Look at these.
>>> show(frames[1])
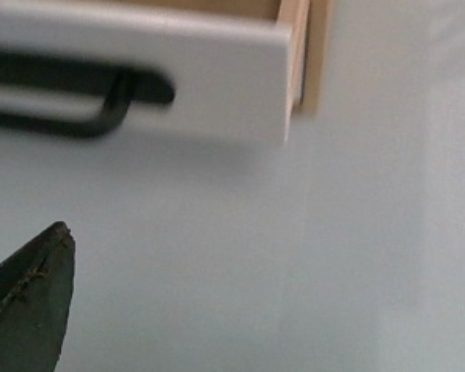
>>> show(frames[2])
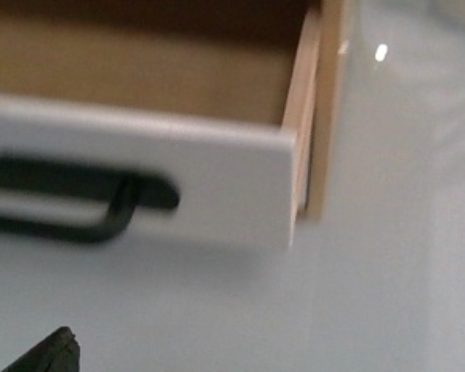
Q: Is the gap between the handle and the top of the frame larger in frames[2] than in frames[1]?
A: yes
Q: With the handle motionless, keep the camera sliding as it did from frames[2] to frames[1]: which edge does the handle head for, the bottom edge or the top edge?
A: the top edge
